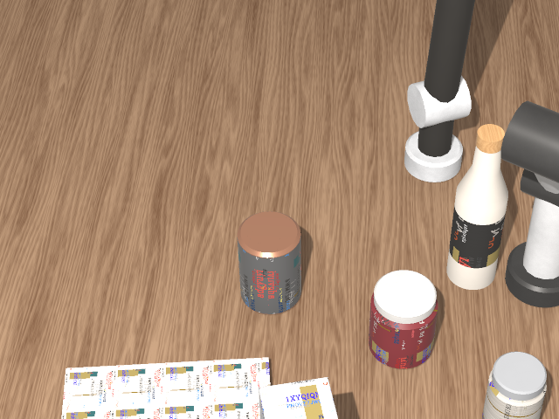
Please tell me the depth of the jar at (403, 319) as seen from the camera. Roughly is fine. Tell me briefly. Roughly 1.3 metres from the viewpoint.
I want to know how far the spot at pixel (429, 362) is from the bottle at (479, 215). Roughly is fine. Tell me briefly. It comes to 0.2 metres.
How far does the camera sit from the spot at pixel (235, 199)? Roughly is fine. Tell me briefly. Looks like 1.6 metres.
